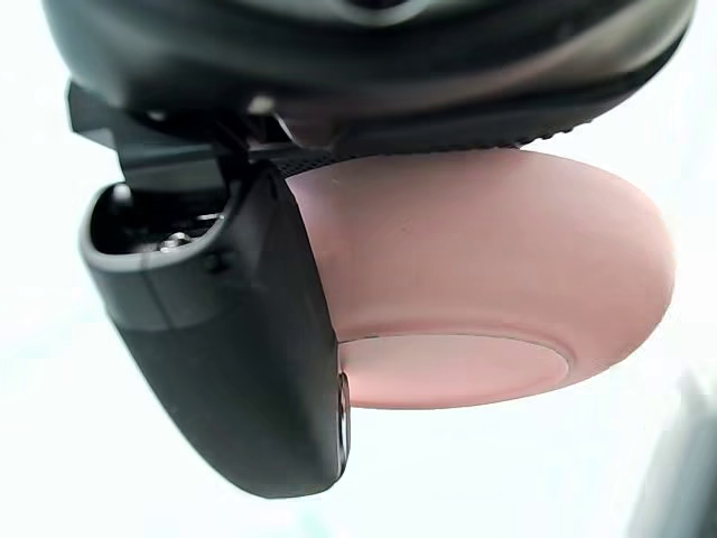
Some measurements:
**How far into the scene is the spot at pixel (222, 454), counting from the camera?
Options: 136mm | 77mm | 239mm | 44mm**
77mm

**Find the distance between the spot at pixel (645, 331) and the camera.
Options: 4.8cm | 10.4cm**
10.4cm

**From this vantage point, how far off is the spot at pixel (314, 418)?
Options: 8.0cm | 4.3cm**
8.0cm

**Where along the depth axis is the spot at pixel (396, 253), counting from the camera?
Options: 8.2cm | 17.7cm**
8.2cm

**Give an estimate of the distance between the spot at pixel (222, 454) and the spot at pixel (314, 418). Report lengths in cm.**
2.2cm

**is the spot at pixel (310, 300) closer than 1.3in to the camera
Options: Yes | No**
No

